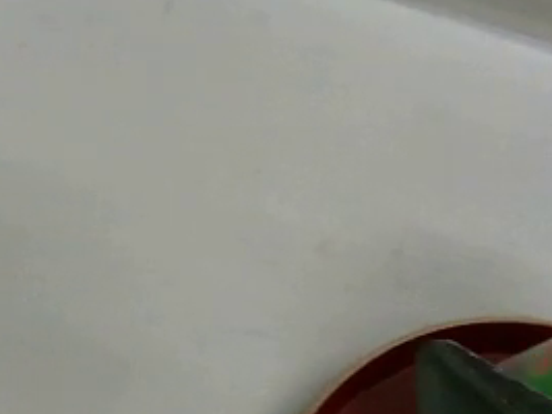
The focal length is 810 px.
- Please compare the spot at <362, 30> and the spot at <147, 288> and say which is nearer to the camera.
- That's the spot at <147, 288>.
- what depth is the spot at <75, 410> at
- It's 36.9 cm away.
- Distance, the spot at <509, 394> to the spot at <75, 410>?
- Roughly 29.5 cm in a straight line.
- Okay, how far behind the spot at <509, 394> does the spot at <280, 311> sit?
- It's 31.1 cm farther away.
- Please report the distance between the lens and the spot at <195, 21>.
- Close to 52.0 cm.
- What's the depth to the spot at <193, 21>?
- I'd estimate 51.9 cm.
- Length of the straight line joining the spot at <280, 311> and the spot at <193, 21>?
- It's about 20.5 cm.
